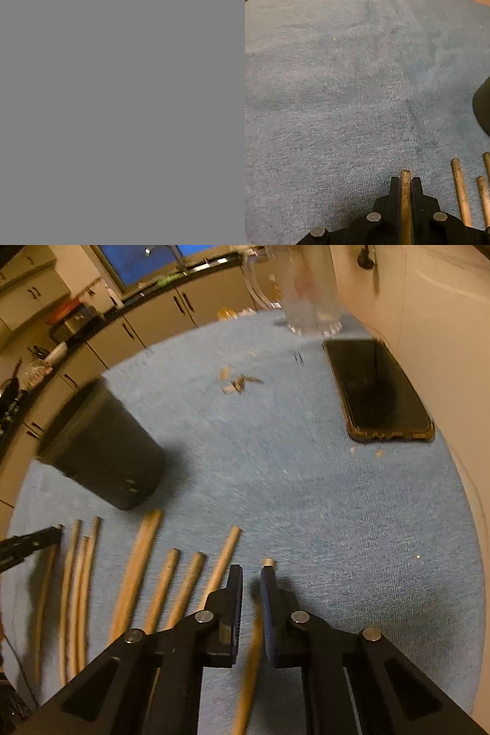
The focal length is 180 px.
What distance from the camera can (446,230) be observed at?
0.057 metres

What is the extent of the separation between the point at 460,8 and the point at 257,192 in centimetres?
40.0

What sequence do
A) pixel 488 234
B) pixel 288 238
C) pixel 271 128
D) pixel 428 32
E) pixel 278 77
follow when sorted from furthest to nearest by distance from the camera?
pixel 428 32 → pixel 278 77 → pixel 271 128 → pixel 288 238 → pixel 488 234

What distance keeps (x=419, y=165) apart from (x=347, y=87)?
0.088 metres

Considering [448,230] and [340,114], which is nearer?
[448,230]

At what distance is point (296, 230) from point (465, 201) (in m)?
0.126

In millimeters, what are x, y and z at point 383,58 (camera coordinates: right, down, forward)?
(14, -64, 170)

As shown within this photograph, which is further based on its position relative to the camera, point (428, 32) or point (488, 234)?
point (428, 32)

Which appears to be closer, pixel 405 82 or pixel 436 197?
pixel 436 197

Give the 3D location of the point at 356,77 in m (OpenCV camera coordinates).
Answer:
(-0.010, -0.040, 0.157)

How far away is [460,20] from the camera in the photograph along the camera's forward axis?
0.764 feet

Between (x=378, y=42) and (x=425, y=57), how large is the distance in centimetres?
5.4

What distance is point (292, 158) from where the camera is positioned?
0.401 ft

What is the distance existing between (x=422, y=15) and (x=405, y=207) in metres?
0.253

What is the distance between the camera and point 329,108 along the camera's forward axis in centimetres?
14.2

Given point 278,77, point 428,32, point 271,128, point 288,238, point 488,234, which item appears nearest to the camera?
point 488,234

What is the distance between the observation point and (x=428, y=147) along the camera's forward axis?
0.131 m

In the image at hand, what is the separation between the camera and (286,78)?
0.155 metres

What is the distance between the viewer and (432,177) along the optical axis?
0.396 ft

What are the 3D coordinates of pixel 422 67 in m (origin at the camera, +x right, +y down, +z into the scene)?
(0.053, -0.056, 0.169)

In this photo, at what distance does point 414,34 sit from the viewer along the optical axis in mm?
194

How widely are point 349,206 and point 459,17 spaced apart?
31.7 cm

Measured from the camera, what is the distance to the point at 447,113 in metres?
0.146
